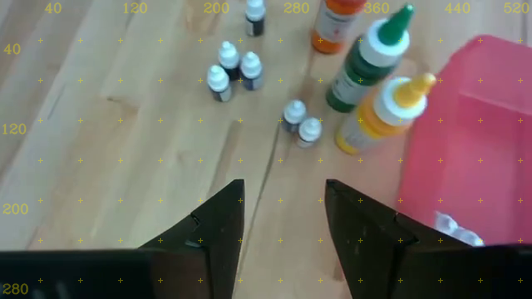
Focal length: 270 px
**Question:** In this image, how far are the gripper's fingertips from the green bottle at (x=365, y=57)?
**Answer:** 120 mm

